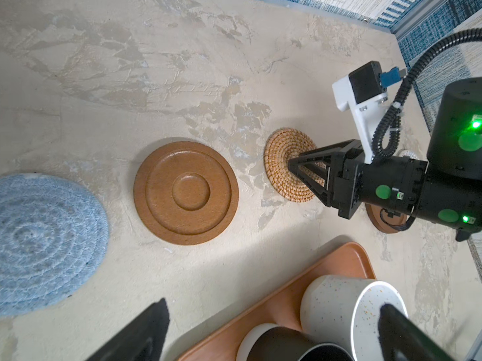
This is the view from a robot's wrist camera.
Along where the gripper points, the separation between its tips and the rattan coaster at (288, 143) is 0.263 m.
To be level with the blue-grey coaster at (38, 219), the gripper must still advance 0.095 m.
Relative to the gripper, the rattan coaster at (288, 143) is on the right.
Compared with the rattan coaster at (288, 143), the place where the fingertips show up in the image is lower.
